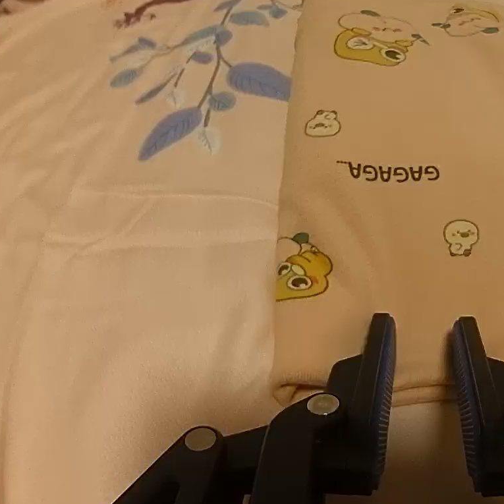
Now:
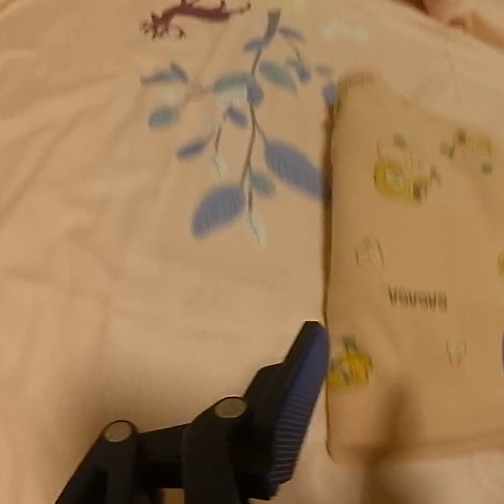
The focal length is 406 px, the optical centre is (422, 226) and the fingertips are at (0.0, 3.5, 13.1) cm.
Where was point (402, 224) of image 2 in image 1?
[370, 83]
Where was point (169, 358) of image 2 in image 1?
[92, 281]
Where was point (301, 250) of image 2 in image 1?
[258, 149]
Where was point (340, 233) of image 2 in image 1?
[293, 116]
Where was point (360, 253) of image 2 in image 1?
[314, 124]
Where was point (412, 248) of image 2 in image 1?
[388, 110]
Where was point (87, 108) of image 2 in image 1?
[57, 93]
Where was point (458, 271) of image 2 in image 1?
[457, 134]
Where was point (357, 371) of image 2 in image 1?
[313, 276]
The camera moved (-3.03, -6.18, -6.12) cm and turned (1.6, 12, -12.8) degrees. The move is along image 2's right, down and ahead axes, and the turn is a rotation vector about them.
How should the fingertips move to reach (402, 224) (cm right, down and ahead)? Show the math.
In image 1: (370, 83)
Lens distortion: small
Without the rotation = (370, 83) rotated by (-1.6, -12, 12.8) degrees = (315, 72)
Disparity in y = 72 - 224 = -152 px
Pixels from centre = 72 - 226 = -154 px
Depth = (focal length * move down - pixels from centre * move ahead) / disparity = (406 * (-6.18) - (-154) * (-6.12)) / (-152) = (-2509.08 - 942.48) / (-152) = -3451.56 / (-152) = 22.7 cm
Right of the camera = (x - centre x) * depth / focal length = (402 - 422) * 22.7 / 406 = -1.1 cm
Down from the camera = (y - centre y) * depth / focal length = (224 - 226) * 22.7 / 406 = -0.1 cm
From the fingertips = (right, down, depth) - fingertips = (-1.1, -0.1, 22.7) - (0.0, 3.5, 13.1) = (-1.1, -3.6, 9.6) cm
Between the fingers? no
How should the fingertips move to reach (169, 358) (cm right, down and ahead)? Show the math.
In image 1: (92, 281)
Lens distortion: too large to triangulate
Depth by eye ≈ 14.0 cm
Right of the camera ≈ -10.6 cm
Down from the camera ≈ 5.5 cm
From the fingertips = (right, down, depth) - fingertips = (-10.6, 5.5, 14.0) - (0.0, 3.5, 13.1) = (-10.6, 2.0, 0.9) cm
Between the fingers? no
